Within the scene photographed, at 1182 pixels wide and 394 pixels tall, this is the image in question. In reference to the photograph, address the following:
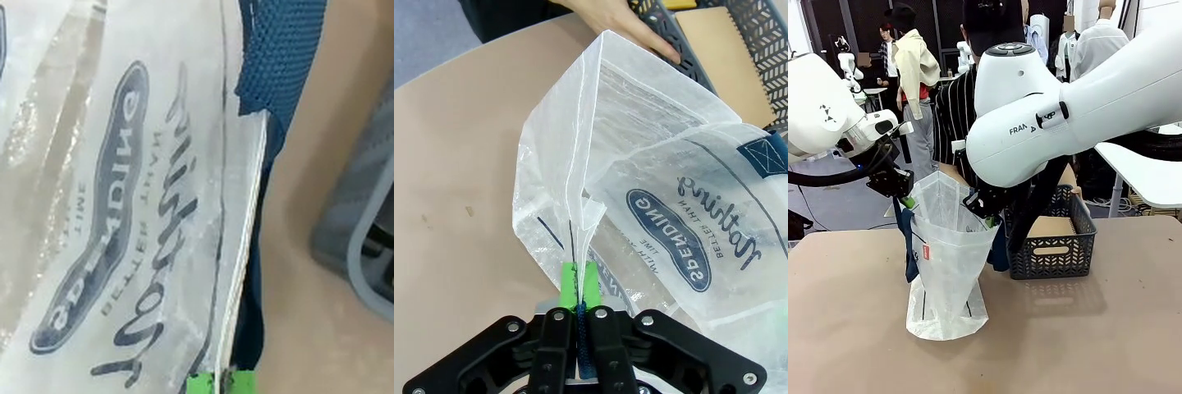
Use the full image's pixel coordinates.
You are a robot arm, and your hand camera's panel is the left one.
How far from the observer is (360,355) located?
1.192 ft

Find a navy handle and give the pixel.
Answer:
(279, 16)

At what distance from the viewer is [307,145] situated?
0.369m

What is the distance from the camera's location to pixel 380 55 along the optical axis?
37.8 cm

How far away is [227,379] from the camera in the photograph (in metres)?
0.133

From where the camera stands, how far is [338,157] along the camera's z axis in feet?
1.206

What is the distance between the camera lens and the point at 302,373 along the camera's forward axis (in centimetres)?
35.7

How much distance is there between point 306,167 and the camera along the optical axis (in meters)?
0.367

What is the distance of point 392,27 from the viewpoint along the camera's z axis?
38.1 centimetres
